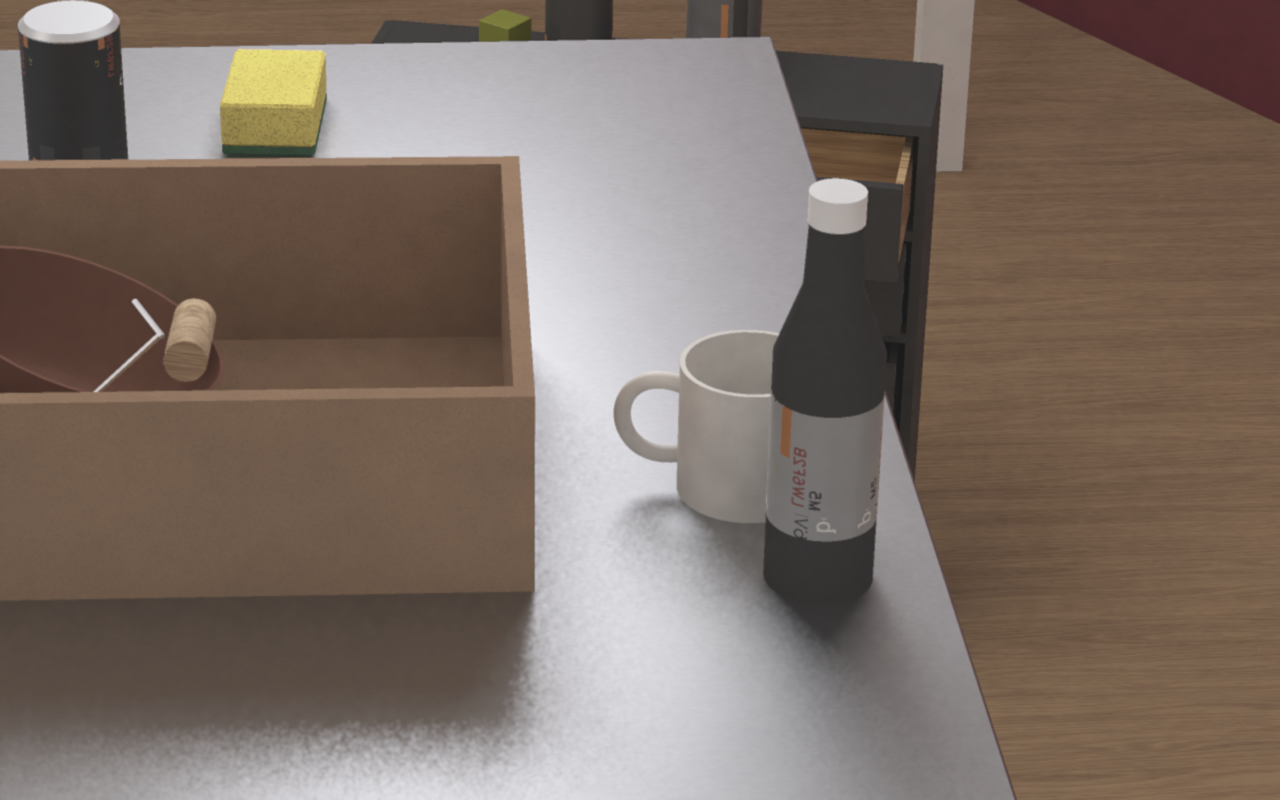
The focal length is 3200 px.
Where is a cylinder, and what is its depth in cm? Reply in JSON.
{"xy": [189, 340], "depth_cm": 176.2}
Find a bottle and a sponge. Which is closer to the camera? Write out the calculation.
Bottle: pixel (826, 414), depth ~ 166.4 cm
Sponge: pixel (273, 102), depth ~ 219.8 cm
Depths: 166.4 < 219.8
Closer to the camera: bottle
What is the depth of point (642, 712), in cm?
162.9
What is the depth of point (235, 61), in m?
2.259
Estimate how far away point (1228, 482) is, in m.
3.704
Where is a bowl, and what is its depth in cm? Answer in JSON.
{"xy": [82, 328], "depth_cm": 185.7}
